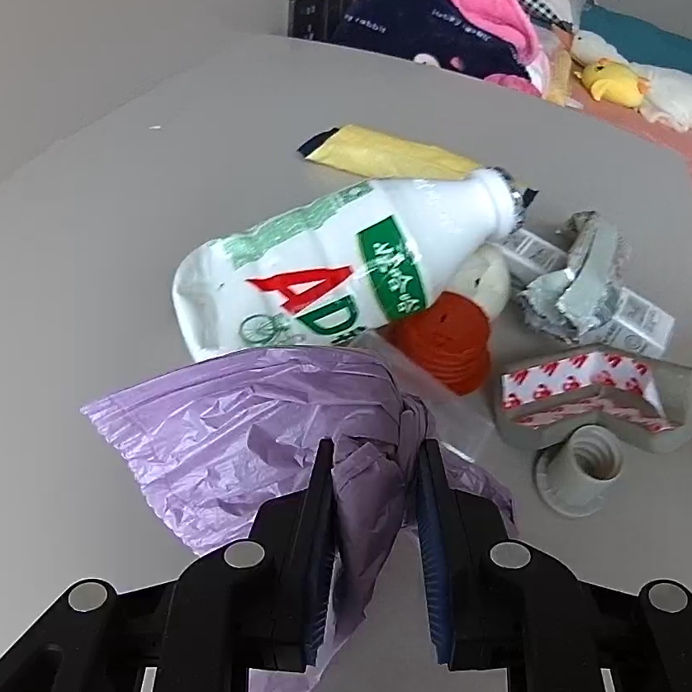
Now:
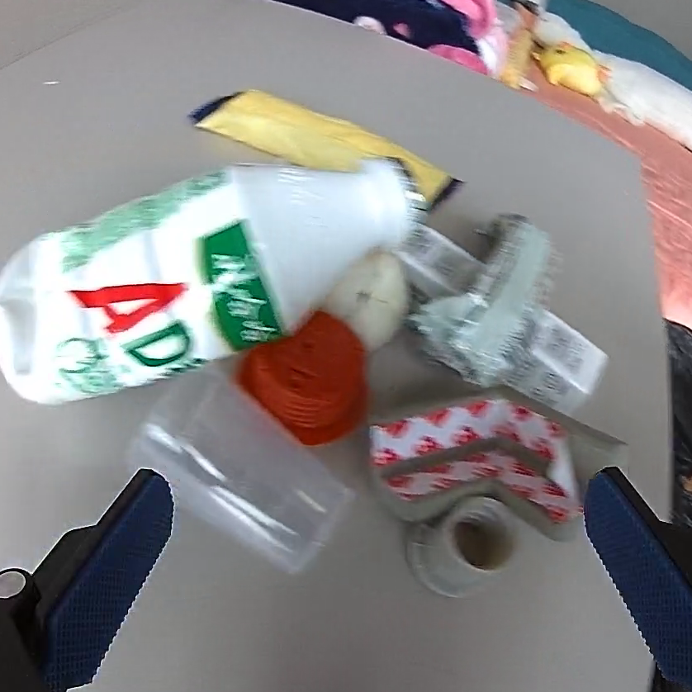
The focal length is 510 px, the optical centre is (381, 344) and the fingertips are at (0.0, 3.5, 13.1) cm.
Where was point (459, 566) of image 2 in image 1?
[580, 482]
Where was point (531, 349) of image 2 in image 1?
[614, 315]
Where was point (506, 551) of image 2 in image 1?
[615, 465]
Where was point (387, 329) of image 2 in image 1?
[497, 307]
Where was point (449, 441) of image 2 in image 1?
[558, 388]
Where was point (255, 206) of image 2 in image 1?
[400, 206]
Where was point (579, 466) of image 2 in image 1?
[663, 393]
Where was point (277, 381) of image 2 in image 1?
[425, 343]
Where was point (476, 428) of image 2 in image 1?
[579, 377]
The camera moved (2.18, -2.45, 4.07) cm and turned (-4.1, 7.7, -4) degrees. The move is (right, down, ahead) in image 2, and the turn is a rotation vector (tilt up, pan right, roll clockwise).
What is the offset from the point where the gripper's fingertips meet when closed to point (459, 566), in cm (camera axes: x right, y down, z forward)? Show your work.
In image 1: (580, 482)
Lens distortion: large, but it has little effect on this depth
With the camera's turn undone = (580, 482) rotated by (4.1, -7.7, 4) degrees = (494, 449)
Shift in y = 449 - 566 = -117 px
Pixels from centre = 449 - 344 = 105 px
Depth = (focal length * move down - pixels from centre * move ahead) / shift = (510 * (-2.45) - 105 * 4.07) / (-117) = (-1249.5 - 427.35) / (-117) = -1676.85 / (-117) = 14.3 cm
Right of the camera: about 2.4 cm
Down from the camera: about 6.8 cm
From the fingertips = (right, down, depth) - fingertips = (2.4, 6.8, 14.3) - (0.0, 3.5, 13.1) = (2.4, 3.3, 1.2) cm
Between the fingers? no
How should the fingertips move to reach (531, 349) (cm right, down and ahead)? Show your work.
In image 1: (614, 315)
Lens distortion: large, but it has little effect on this depth
With the camera's turn undone = (614, 315) rotated by (4.1, -7.7, 4) degrees = (539, 294)
Shift in y = 294 - 349 = -55 px
Pixels from centre = 294 - 344 = -50 px
Depth = (focal length * move down - pixels from centre * move ahead) / shift = (510 * (-2.45) - (-50) * 4.07) / (-55) = (-1249.5 - (-203.5)) / (-55) = -1046 / (-55) = 19.0 cm
Right of the camera: about 5.8 cm
Down from the camera: about 0.2 cm
From the fingertips = (right, down, depth) - fingertips = (5.8, 0.2, 19.0) - (0.0, 3.5, 13.1) = (5.8, -3.3, 5.9) cm
Between the fingers? no
